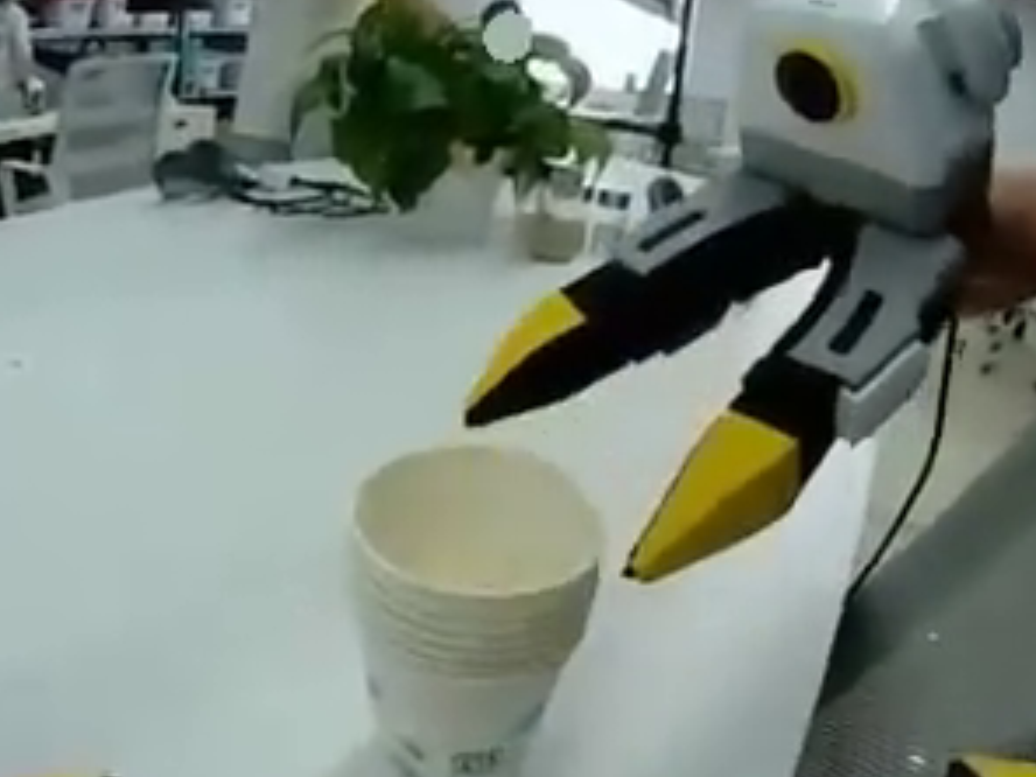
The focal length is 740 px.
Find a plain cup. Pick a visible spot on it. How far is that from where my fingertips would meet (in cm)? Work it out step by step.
Where the fingertips would meet: pixel (516, 721), depth: about 12.4 cm
Plain cup: pixel (470, 533), depth: about 23.4 cm
Forward = object depth - fingertip depth = 23.4 - 12.4 = 11.0 cm
Right of the fingertips: about -1.7 cm
Down from the fingertips: about -1.9 cm
Total distance = sqrt(forward^2 + right^2 + down^2) = sqrt(11.0^2 + (-1.7)^2 + (-1.9)^2) = 11.3 cm
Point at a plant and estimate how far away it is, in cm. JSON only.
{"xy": [418, 103], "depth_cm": 75.8}
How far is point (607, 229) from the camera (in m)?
0.953
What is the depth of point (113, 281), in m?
0.682
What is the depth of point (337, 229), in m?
0.940
